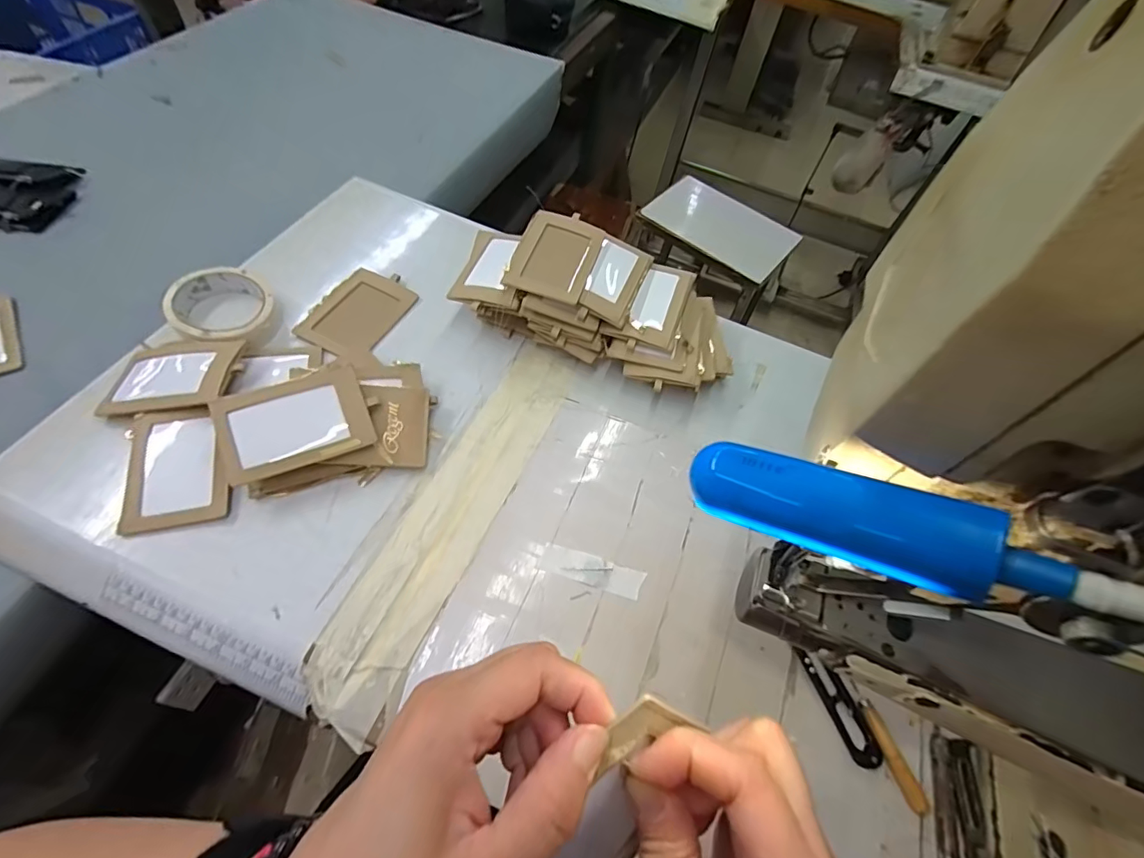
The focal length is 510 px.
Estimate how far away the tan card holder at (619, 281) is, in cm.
51.0
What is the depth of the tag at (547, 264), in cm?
50.4
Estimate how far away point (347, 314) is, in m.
0.531
